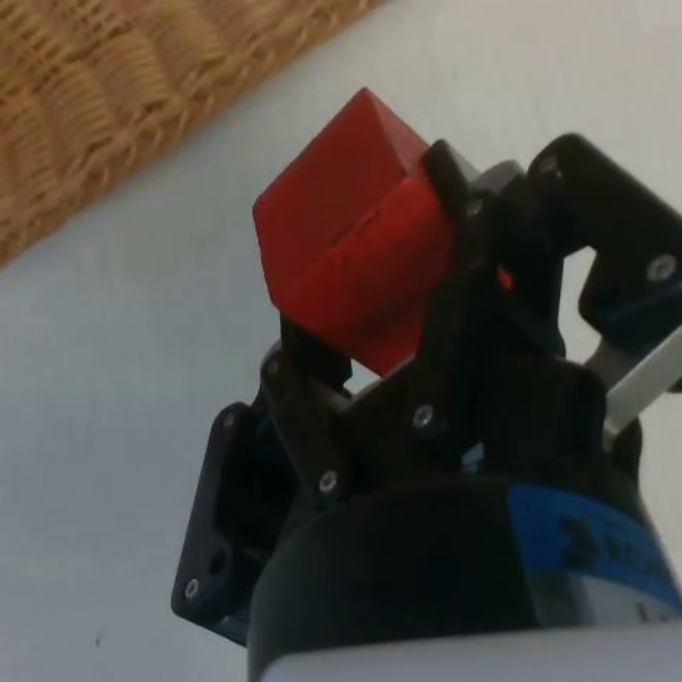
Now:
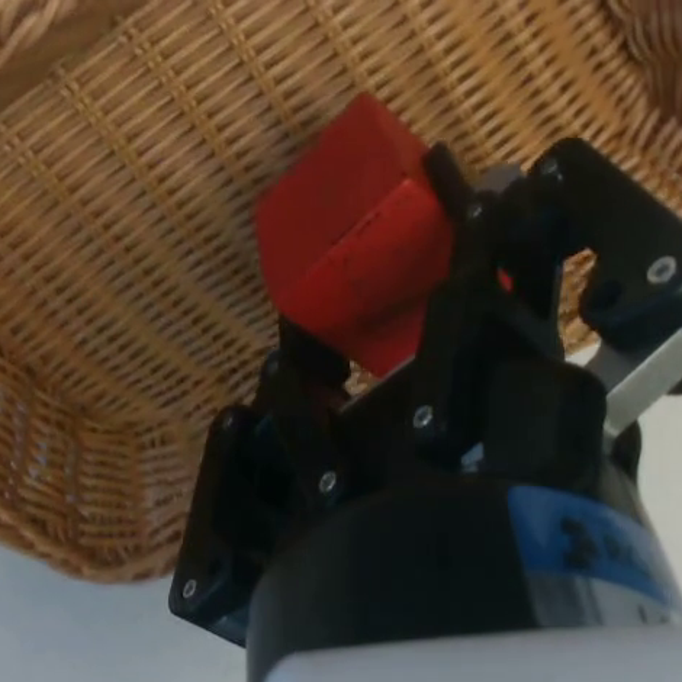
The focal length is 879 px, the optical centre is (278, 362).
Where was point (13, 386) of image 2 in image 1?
out of view
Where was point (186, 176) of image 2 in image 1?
out of view
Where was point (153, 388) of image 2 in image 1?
out of view
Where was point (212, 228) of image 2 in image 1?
out of view
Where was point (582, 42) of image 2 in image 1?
out of view
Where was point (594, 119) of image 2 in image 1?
out of view
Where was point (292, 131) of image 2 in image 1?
out of view
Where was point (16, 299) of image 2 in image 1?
out of view
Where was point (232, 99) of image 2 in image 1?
out of view
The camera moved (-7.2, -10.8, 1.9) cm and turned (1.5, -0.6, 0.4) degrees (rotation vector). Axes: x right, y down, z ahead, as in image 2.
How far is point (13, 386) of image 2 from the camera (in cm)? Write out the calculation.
Same point in image 1: out of view, so can't triangulate
Depth ≈ 33.1 cm
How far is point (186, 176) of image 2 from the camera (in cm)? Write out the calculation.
Same point in image 1: out of view, so can't triangulate
Depth ≈ 30.0 cm
